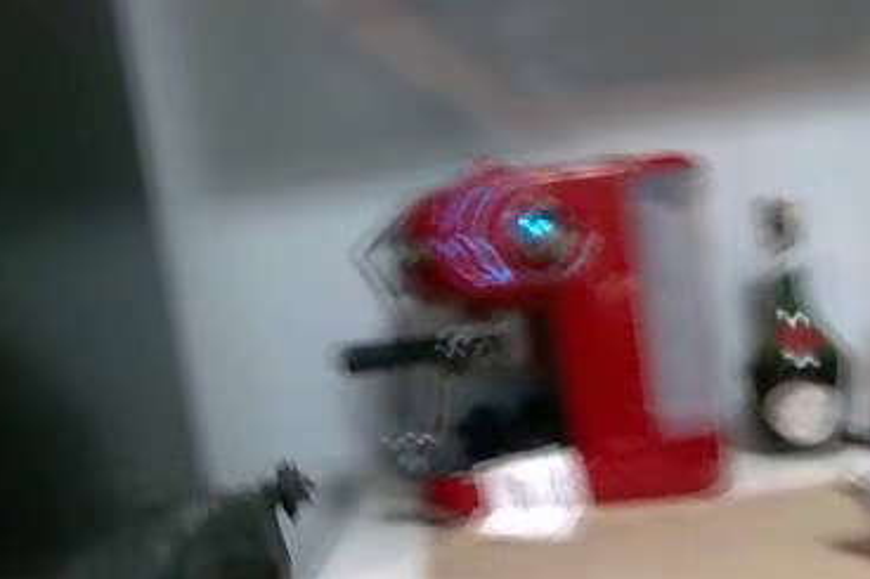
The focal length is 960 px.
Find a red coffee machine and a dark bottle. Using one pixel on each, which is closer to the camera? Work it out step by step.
Red coffee machine: pixel (544, 284), depth ≈ 75.2 cm
Dark bottle: pixel (797, 372), depth ≈ 86.6 cm
Comparison: 75.2 < 86.6
Answer: red coffee machine
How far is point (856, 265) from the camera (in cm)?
96.9
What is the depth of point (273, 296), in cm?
93.4
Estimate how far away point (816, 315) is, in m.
0.971
